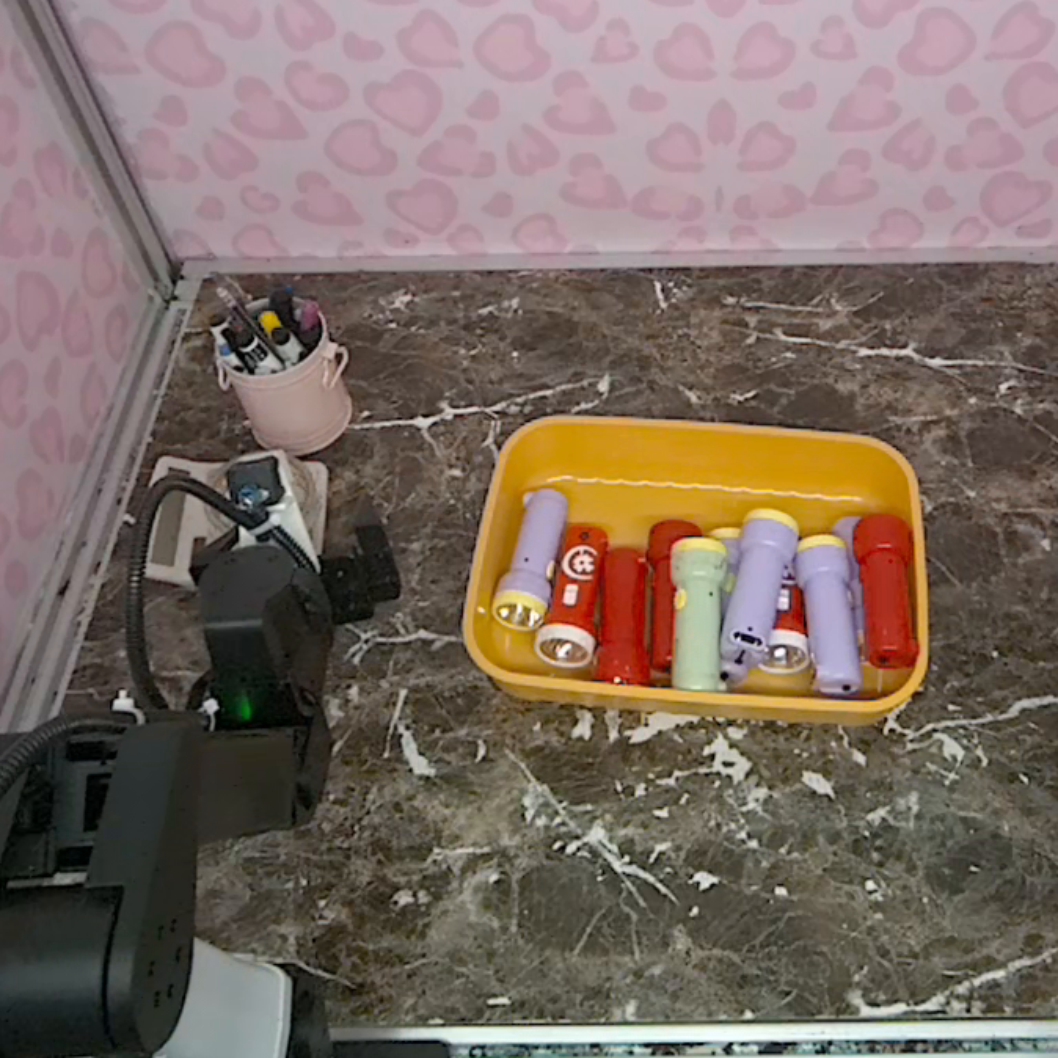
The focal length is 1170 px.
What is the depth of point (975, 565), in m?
1.002
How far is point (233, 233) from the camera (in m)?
1.243
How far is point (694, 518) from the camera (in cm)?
99.7
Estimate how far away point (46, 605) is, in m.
1.041
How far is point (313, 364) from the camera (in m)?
1.017
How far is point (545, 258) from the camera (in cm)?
126.5
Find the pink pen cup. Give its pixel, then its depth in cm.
(297, 408), 105.5 cm
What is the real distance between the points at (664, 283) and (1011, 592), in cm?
46.1
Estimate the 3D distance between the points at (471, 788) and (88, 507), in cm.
48.8
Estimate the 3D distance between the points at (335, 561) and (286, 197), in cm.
51.6
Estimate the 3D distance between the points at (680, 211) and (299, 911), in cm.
72.9
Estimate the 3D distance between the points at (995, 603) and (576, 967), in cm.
43.6
